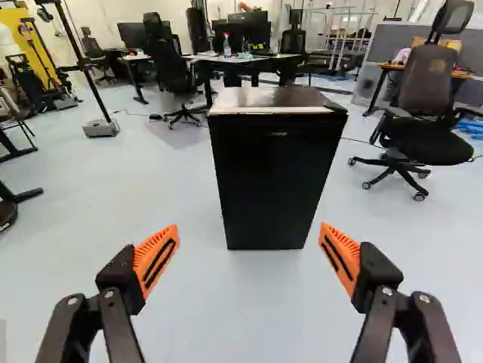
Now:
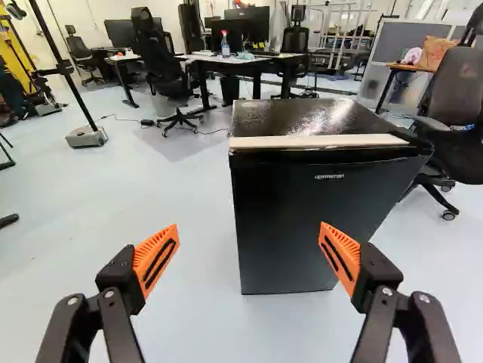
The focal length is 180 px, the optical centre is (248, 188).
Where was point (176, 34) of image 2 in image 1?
[184, 36]
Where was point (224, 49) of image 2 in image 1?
[226, 50]
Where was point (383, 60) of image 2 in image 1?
[375, 60]
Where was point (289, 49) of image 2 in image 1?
[288, 50]
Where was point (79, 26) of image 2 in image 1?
[94, 29]
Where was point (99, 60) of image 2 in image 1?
[112, 60]
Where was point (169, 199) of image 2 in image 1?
[172, 179]
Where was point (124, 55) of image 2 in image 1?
[135, 55]
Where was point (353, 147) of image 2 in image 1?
[294, 113]
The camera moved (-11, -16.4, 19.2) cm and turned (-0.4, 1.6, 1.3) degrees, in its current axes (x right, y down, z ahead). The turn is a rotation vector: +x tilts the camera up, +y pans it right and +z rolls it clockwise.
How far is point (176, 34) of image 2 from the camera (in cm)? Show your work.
Match in image 1: (184, 36)
Lens distortion: small
With the camera's turn undone = (184, 36) rotated by (0.4, -1.6, -1.3) degrees = (174, 34)
Disparity in x = 174 - 176 = -2 px, too small to triangulate
Depth by eye ≈ 523.6 cm
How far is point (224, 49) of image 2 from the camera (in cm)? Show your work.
Match in image 1: (226, 50)
Lens distortion: small
With the camera's turn undone = (226, 50) rotated by (0.4, -1.6, -1.3) degrees = (218, 48)
Disparity in x = 218 - 224 = -6 px, too small to triangulate
Depth by eye ≈ 189.2 cm
